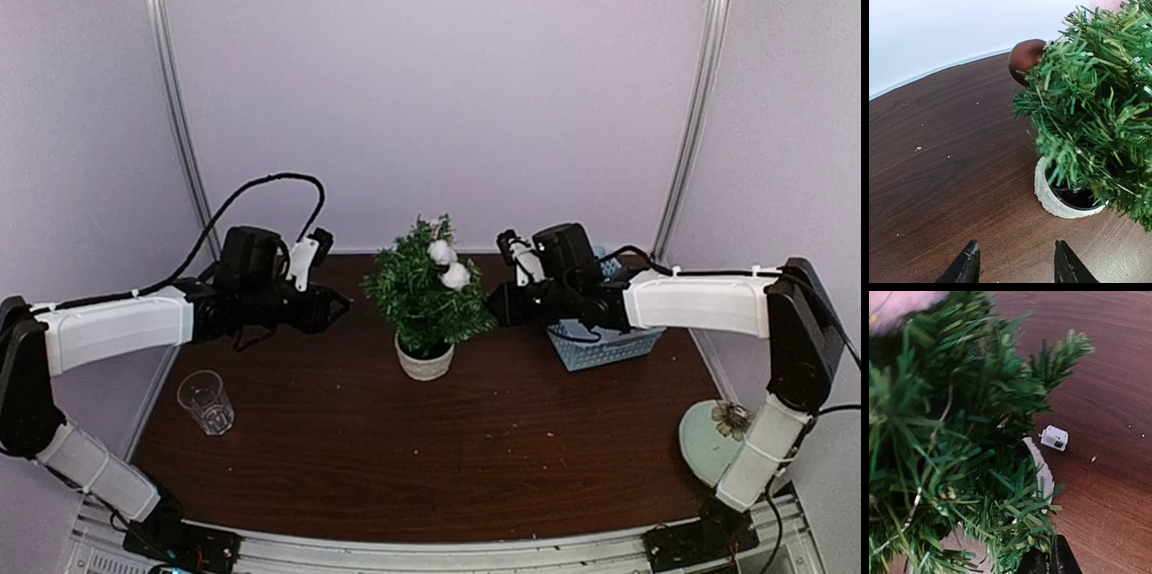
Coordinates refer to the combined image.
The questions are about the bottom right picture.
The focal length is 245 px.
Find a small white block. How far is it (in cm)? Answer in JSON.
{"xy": [1054, 437], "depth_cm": 26.8}
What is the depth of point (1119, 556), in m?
0.20
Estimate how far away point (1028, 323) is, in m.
0.39
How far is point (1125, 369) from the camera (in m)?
0.29
